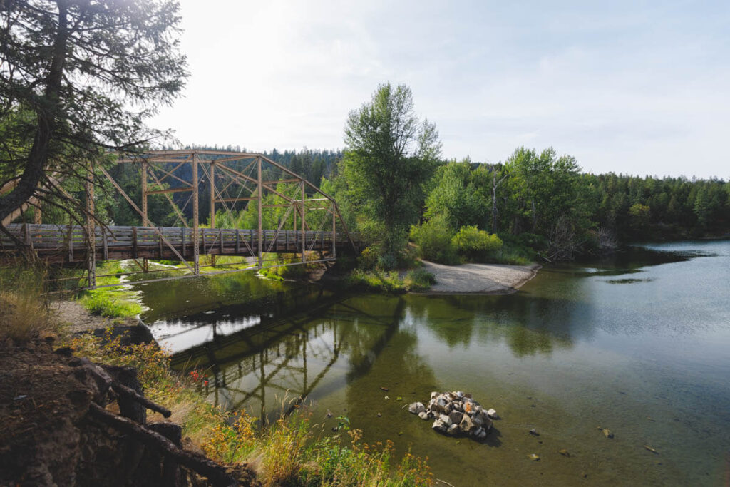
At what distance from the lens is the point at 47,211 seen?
20.2ft

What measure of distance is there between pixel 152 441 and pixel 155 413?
1905 mm

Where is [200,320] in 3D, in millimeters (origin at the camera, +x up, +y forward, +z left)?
(-3832, 16141, 8180)

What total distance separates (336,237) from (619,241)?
6587 cm

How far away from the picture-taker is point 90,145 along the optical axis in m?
5.89

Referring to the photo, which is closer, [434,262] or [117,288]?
[117,288]

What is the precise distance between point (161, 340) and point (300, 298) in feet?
32.1

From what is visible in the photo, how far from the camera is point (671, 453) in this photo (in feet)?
22.0

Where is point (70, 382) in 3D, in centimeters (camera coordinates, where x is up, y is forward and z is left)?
(-144, 335, 305)

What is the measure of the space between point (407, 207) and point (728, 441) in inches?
908

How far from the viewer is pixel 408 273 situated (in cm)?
2533

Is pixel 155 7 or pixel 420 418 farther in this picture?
pixel 420 418

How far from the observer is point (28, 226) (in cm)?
900

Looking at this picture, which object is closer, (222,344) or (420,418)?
(420,418)

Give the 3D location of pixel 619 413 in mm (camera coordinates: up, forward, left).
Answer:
(-4219, 8062, -6319)

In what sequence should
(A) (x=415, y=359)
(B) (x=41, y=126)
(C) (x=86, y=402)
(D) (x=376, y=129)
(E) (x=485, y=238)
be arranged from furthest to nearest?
(E) (x=485, y=238), (D) (x=376, y=129), (A) (x=415, y=359), (B) (x=41, y=126), (C) (x=86, y=402)

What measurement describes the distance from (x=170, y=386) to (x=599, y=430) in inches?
390

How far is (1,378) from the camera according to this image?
3219mm

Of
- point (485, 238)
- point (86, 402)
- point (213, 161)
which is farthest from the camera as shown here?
point (485, 238)

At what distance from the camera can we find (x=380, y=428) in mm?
7473

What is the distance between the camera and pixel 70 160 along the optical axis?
19.2ft

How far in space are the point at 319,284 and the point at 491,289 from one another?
528 inches

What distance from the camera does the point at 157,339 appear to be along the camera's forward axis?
511 inches
